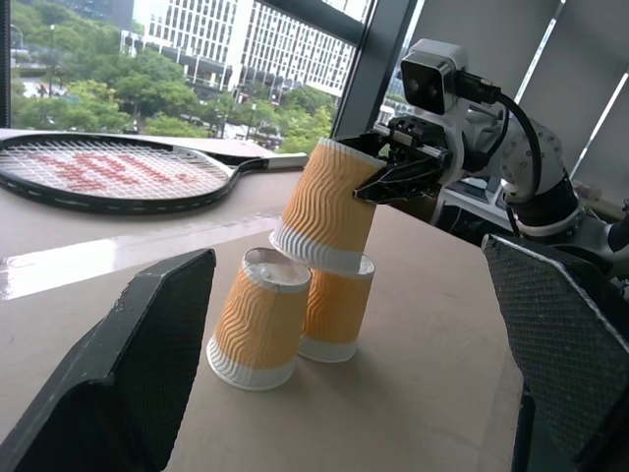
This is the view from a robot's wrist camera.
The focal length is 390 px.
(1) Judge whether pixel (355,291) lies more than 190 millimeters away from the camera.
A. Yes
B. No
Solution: A
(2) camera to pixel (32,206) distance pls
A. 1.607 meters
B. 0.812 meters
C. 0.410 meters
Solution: C
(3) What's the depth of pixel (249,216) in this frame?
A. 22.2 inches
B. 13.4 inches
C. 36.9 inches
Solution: A
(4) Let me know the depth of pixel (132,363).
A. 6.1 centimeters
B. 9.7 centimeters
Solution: A
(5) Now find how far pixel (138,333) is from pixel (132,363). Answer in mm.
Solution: 5 millimeters
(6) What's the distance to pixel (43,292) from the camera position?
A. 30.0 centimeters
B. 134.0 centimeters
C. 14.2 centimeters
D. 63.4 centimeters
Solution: A
